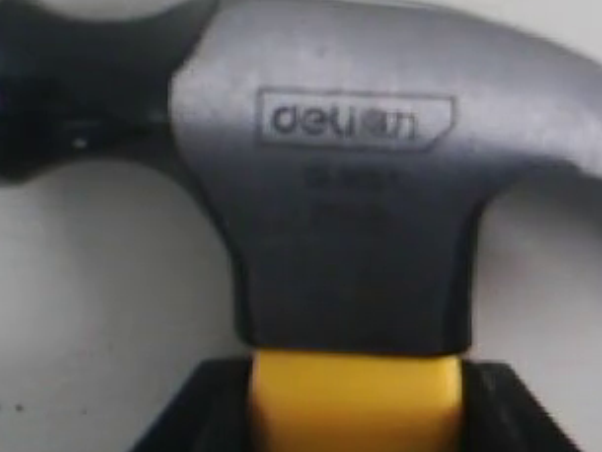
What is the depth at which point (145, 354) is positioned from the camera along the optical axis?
12.6 centimetres

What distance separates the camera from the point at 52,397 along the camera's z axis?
128 mm

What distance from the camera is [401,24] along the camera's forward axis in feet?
0.294

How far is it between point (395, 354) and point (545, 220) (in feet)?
0.104

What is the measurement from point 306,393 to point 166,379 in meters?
0.034

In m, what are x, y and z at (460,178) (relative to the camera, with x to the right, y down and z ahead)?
(0.015, -0.004, 0.089)

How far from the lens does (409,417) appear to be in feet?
0.317

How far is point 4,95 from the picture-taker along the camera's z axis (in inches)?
3.80

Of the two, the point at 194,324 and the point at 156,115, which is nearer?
the point at 156,115

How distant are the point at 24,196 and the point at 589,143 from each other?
7.0 centimetres

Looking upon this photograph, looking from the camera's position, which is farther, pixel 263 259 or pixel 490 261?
pixel 490 261

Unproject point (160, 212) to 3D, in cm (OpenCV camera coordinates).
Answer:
(-1.7, -0.2, 12.2)

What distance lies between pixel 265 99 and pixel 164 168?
0.014 meters

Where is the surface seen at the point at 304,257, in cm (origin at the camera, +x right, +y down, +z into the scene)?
(0.0, 0.3, 9.3)

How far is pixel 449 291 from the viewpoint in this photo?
93 millimetres

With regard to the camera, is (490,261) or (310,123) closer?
(310,123)

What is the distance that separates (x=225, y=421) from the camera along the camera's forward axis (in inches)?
3.92

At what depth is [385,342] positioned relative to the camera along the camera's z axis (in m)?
0.095

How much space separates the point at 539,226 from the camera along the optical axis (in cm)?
11.7

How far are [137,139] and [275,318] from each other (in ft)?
0.072
